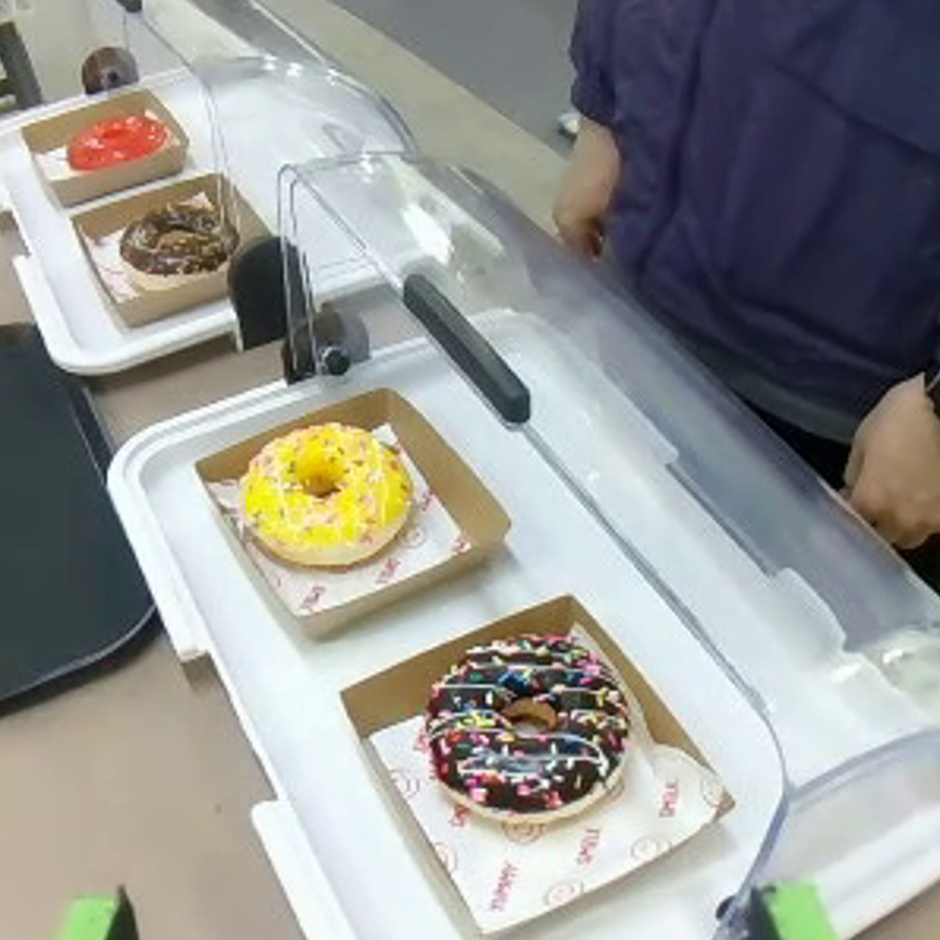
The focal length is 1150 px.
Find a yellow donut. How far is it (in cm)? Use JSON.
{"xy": [323, 490], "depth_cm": 64.2}
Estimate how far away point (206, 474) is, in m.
0.679
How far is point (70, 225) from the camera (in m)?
0.951
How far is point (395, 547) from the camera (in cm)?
60.8
